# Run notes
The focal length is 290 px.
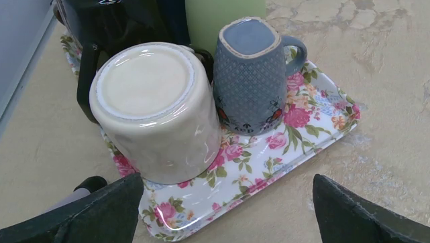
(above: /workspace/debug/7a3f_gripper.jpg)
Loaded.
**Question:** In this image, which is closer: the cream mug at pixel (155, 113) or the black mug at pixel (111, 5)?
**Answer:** cream mug

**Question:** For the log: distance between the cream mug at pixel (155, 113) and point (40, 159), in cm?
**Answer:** 17.0

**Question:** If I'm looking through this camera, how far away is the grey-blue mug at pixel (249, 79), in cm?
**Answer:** 21.6

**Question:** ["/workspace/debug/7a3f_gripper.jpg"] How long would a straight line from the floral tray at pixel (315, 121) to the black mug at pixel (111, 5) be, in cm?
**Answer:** 19.6

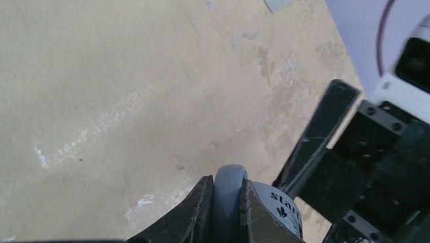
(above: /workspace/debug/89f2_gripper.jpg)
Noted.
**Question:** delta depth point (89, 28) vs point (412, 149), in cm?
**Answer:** 20.5

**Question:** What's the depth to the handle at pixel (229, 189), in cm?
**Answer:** 12.5

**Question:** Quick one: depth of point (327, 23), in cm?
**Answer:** 68.3

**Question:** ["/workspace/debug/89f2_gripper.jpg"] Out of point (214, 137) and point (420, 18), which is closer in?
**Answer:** point (214, 137)

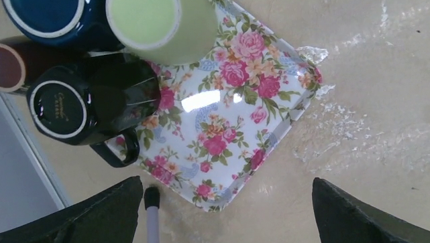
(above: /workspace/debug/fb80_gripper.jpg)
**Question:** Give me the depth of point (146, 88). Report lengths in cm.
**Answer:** 30.6

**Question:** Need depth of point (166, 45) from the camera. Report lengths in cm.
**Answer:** 22.5

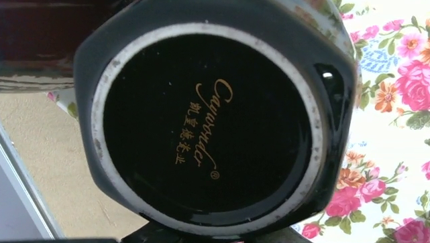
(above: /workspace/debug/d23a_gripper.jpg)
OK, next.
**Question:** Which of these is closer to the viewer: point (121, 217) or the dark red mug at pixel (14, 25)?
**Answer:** dark red mug at pixel (14, 25)

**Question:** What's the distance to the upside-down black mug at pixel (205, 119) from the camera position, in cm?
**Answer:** 8.1

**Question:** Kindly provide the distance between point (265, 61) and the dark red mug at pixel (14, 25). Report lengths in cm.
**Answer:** 7.8

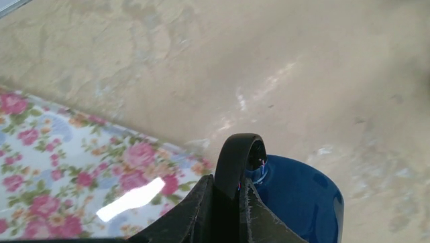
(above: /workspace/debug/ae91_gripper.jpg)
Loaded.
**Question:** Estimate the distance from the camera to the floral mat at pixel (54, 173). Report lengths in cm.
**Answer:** 34.1

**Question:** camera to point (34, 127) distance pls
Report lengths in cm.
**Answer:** 34.2

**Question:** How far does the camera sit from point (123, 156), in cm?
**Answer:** 35.1

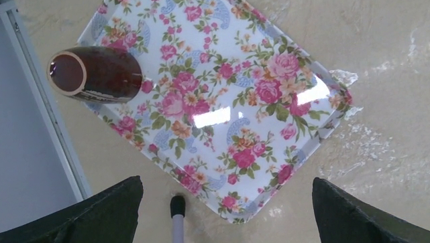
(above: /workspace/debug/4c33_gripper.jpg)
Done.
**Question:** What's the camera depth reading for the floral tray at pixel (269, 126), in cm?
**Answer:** 33.9

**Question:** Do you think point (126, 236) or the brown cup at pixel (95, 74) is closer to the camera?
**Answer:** point (126, 236)

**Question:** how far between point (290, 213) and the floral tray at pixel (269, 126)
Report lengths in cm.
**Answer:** 11.5

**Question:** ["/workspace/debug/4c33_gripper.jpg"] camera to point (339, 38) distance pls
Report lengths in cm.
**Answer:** 31.5

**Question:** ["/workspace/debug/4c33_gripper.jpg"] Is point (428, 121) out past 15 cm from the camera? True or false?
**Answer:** true

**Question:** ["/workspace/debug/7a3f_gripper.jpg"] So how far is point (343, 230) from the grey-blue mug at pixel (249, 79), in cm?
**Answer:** 13.8

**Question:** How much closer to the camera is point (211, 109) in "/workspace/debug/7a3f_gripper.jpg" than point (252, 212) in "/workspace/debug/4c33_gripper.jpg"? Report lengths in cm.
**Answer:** 12.7

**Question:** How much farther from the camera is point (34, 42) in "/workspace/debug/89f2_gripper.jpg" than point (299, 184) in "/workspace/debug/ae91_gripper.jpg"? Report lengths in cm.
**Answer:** 19.9

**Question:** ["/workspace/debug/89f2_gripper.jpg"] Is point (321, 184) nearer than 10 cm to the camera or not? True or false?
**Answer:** false

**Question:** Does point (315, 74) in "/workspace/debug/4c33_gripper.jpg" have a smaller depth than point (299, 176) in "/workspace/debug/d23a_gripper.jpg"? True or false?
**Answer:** false

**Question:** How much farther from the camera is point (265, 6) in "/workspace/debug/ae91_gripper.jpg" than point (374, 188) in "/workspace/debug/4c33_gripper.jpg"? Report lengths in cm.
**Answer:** 5.3

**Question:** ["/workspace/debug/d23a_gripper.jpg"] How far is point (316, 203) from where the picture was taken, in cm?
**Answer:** 7.7

